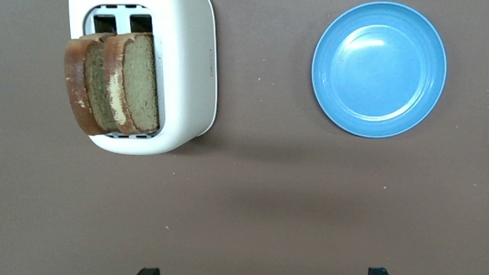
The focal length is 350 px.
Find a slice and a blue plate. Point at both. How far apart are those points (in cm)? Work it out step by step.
Slice: pixel (130, 60), depth ≈ 35.0 cm
Blue plate: pixel (380, 56), depth ≈ 53.2 cm
Gap across the image ≈ 30.1 cm
Depth gap = 53.2 - 35.0 = 18.2 cm
Straight-line distance = √(gap across the image² + depth gap²) = √(30.1² + 18.2²) = 35.2 cm
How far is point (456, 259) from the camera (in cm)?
60.5
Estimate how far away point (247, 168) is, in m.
0.59
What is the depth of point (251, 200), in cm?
59.9
